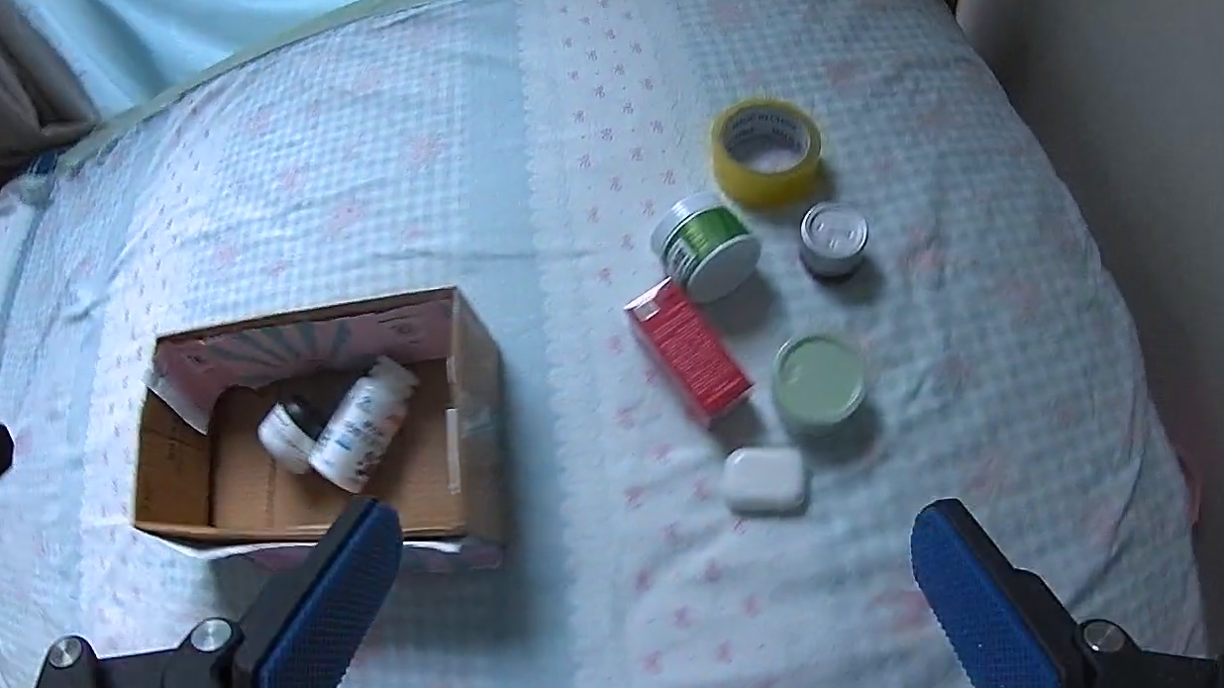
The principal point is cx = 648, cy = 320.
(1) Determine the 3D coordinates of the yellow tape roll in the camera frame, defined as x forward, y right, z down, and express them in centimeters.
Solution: 51.9, 10.2, -16.4
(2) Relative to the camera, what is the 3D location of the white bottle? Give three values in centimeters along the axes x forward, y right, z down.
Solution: 40.9, -21.4, 6.4
